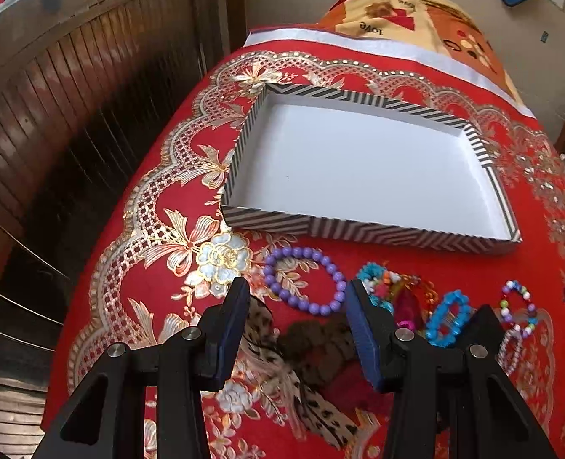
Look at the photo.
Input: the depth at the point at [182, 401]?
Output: 0.051 m
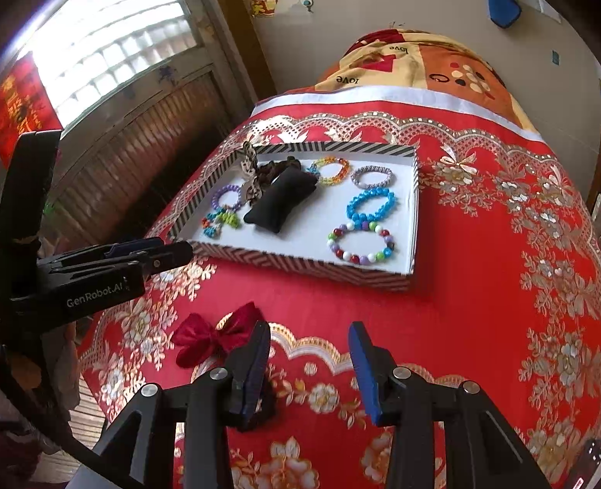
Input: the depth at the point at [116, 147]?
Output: 0.403 m
